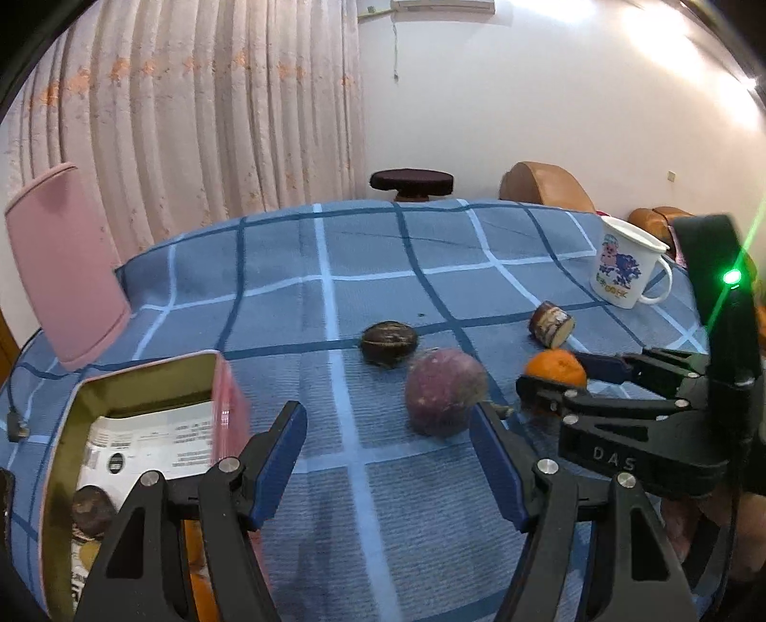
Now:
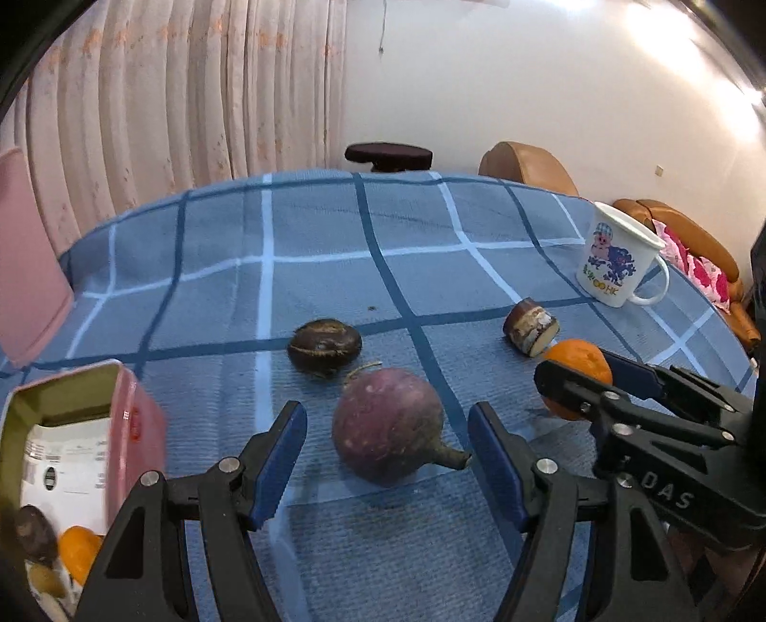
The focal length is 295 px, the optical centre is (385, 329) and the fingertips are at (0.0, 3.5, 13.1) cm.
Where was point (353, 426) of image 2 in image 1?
[425, 387]
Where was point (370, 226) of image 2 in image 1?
[411, 248]
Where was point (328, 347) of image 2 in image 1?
[394, 340]
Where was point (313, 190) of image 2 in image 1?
[359, 218]
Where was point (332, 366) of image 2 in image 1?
[398, 355]
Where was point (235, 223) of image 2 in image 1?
[292, 247]
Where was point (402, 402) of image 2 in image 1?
[460, 368]
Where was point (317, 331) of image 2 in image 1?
[383, 329]
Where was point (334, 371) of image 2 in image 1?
[398, 360]
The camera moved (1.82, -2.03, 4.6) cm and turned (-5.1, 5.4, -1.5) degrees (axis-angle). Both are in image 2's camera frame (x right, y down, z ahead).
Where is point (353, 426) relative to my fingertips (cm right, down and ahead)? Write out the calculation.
Match in image 1: (425, 387)
Lens distortion: small
Without the rotation = (425, 387) rotated by (5.1, -5.4, 1.5) degrees = (395, 360)
Disparity in y = 360 - 426 = -66 px
Pixels from centre = 360 - 329 = 31 px
Depth = (focal length · move down - pixels from centre · move ahead) / disparity = (295 · (-2.03) - 31 · 4.6) / (-66) = (-598.85 - 142.6) / (-66) = -741.45 / (-66) = 11.2 cm
Right of the camera = (x - centre x) · depth / focal length = (353 - 385) · 11.2 / 295 = -1.2 cm
Down from the camera = (y - centre y) · depth / focal length = (426 - 329) · 11.2 / 295 = 3.7 cm
Offset = (right, down, depth) - fingertips = (-1.2, 3.7, 11.2) - (0.0, 3.5, 13.1) = (-1.2, 0.2, -1.9) cm
If I closed now, would that point be between the fingertips? yes
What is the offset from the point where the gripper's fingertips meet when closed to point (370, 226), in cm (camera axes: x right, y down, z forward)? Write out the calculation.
Match in image 1: (411, 248)
Lens distortion: too large to triangulate
Estimated depth ≈ 30.0 cm
Right of the camera ≈ -1.6 cm
Down from the camera ≈ -11.1 cm
Offset = (right, down, depth) - fingertips = (-1.6, -11.1, 30.0) - (0.0, 3.5, 13.1) = (-1.6, -14.6, 16.9) cm
If I closed now, would that point be between the fingertips? no
